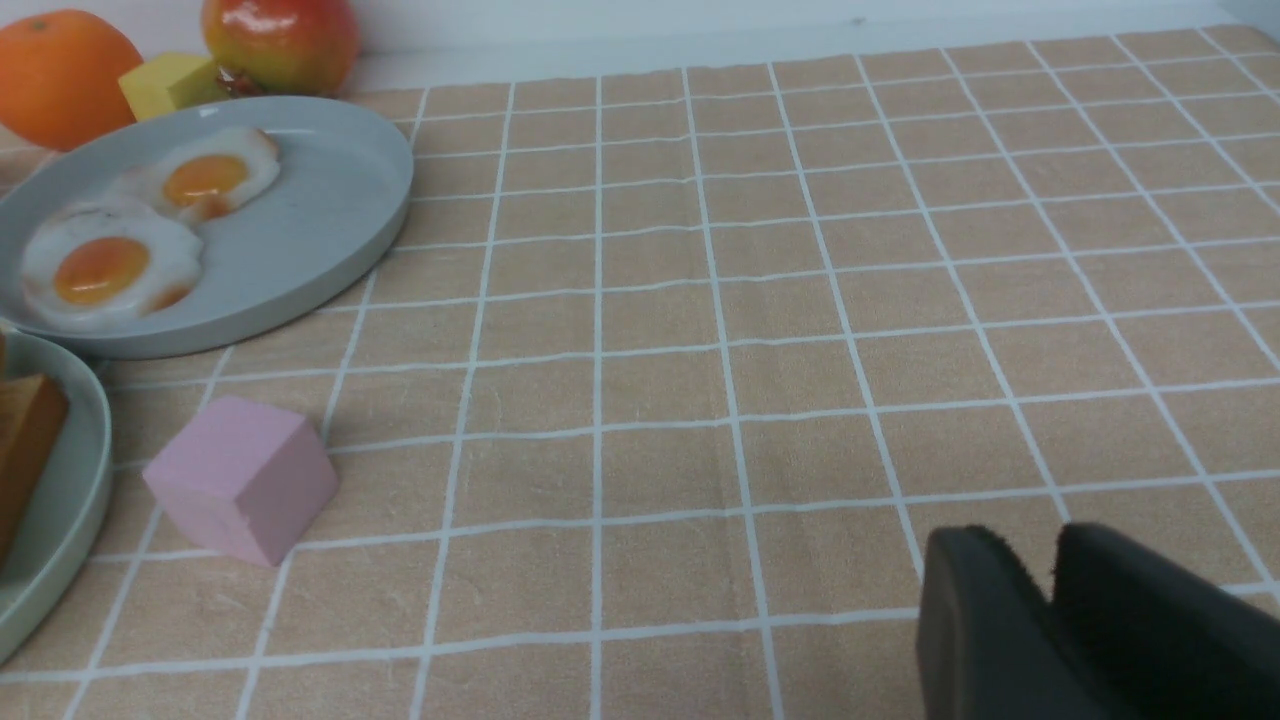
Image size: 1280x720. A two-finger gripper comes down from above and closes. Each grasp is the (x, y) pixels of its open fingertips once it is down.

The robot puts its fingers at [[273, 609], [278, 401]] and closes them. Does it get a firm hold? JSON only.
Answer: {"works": true}

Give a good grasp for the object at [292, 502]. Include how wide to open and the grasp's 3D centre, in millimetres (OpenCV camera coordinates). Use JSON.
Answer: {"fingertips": [[156, 542], [354, 469]], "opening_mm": 61, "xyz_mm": [-126, 40, 286]}

